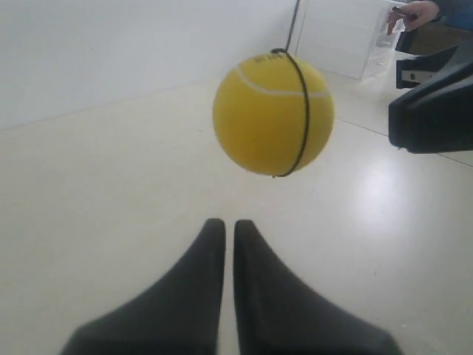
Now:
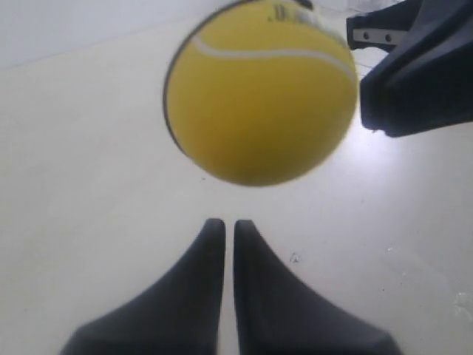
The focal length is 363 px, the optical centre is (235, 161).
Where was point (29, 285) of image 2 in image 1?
[46, 337]
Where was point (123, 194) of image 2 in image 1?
[142, 249]
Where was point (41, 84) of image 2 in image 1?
[73, 137]
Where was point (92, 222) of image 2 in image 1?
[111, 277]
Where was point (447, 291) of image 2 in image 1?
out of view
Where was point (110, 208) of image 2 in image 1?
[129, 263]
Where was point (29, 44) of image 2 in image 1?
[67, 100]
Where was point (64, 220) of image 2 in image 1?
[85, 273]
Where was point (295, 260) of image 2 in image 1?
hidden
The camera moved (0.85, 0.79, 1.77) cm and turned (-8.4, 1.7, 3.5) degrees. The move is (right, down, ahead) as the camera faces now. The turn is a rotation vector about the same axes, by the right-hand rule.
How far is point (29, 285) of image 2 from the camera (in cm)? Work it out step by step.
In image 1: (46, 337)
Lens distortion: small
Without the rotation = (46, 337) rotated by (8.4, -1.7, -3.5) degrees = (53, 288)
Parallax in x = 53 − 29 = 24 px
Pixels from centre = 53 − 235 = -182 px
Depth = (focal length × move right − pixels from centre × move ahead) / parallax = (363 × 0.85 − (-182) × 1.77) / 24 = (308.55 − (-322.14)) / 24 = 630.69 / 24 = 26.3 cm
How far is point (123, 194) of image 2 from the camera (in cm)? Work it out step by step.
In image 1: (142, 249)
Lens distortion: small
Without the rotation = (142, 249) rotated by (8.4, -1.7, -3.5) degrees = (137, 200)
Parallax in x = 137 − 123 = 14 px
Pixels from centre = 137 − 235 = -98 px
Depth = (focal length × move right − pixels from centre × move ahead) / parallax = (363 × 0.85 − (-98) × 1.77) / 14 = (308.55 − (-173.46)) / 14 = 482.01 / 14 = 34.4 cm
